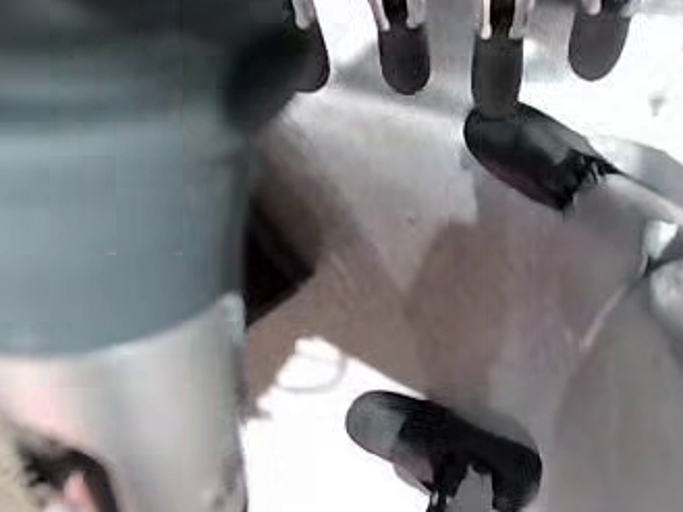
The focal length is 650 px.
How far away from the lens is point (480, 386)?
24.47 inches

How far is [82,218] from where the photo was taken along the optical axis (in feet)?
0.319

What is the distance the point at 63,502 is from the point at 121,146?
0.088 m

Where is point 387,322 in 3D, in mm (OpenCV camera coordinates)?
(45, 65, 636)

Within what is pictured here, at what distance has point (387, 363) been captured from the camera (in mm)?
643

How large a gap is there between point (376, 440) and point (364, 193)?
0.240 m

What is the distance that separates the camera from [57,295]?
10.6 cm

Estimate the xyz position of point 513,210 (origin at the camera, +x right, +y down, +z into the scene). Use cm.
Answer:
(15.9, -4.2, 58.9)

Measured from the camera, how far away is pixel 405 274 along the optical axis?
0.624 metres

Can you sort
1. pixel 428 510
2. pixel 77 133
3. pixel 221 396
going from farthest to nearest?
pixel 428 510
pixel 221 396
pixel 77 133

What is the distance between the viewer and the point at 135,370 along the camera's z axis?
0.121 metres

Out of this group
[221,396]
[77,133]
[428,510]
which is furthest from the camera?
[428,510]

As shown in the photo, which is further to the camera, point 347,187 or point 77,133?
point 347,187

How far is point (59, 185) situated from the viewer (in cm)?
9.2

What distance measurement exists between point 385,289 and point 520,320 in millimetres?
132

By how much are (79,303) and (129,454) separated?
43 millimetres

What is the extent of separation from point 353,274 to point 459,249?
0.106 metres

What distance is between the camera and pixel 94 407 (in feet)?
0.409

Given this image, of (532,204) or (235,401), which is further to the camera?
(532,204)

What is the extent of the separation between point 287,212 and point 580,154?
0.916 feet

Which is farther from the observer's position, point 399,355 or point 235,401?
point 399,355

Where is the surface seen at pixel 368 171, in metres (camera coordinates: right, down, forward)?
(0.026, -0.080, 0.616)

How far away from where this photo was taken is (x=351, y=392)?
658 mm
